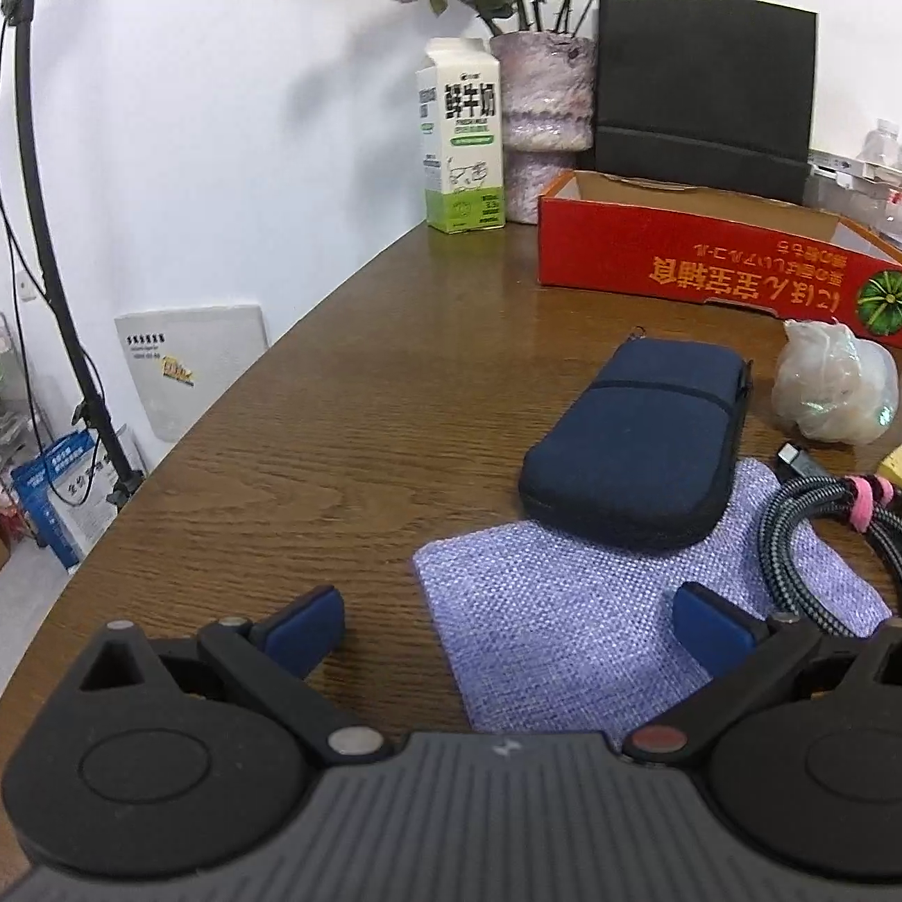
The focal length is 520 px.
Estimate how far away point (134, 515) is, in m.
0.187
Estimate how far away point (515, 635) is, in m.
0.145
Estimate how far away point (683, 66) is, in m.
0.424
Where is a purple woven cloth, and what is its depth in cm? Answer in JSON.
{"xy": [552, 628], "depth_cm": 14.8}
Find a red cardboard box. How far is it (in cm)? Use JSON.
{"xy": [610, 233], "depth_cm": 34.6}
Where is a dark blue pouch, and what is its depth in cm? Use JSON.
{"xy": [637, 467], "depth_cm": 16.7}
